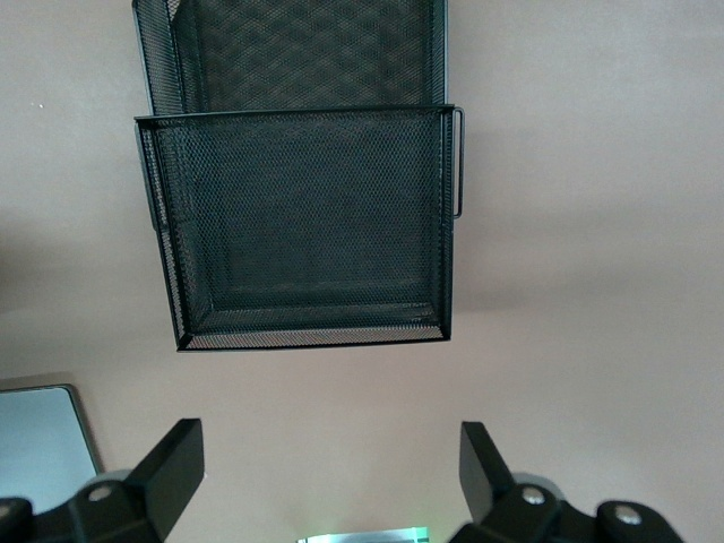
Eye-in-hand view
lens-to-surface at (546,342) distance:
563 mm
lens-to-surface at (575,492) distance:
635 mm
lens-to-surface at (92,229) distance:
510 mm
